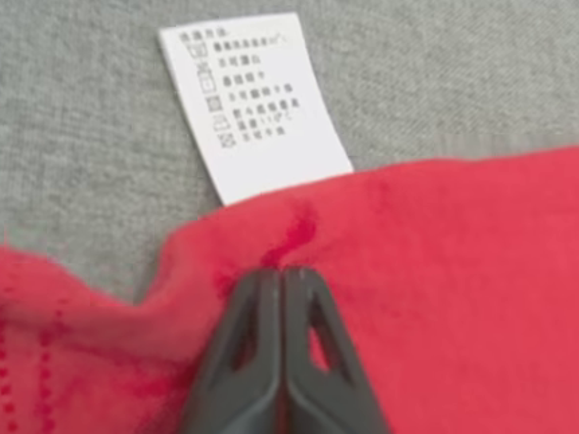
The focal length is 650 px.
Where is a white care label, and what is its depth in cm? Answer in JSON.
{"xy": [241, 70], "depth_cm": 11.3}
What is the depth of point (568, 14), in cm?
16.3
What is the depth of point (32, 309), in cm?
8.4
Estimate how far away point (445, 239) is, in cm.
12.2
